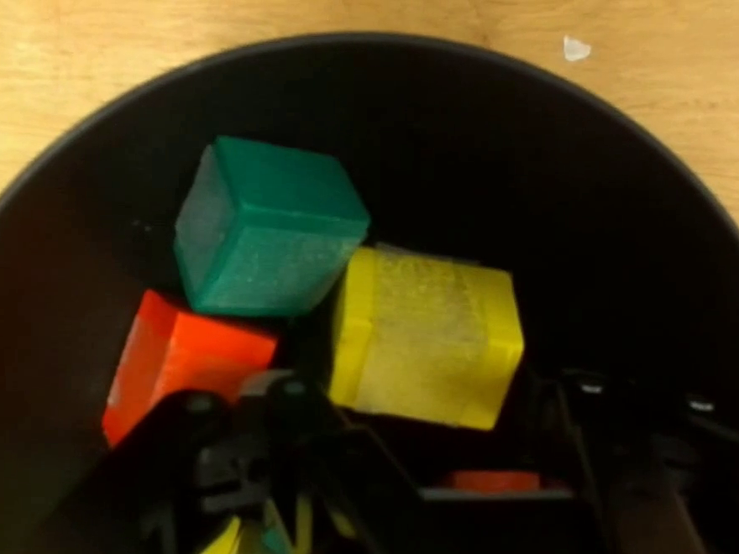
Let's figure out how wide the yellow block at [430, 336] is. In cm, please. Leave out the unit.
4.3
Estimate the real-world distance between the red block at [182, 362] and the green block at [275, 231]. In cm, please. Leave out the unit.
3.6
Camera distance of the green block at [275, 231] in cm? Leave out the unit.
12.5
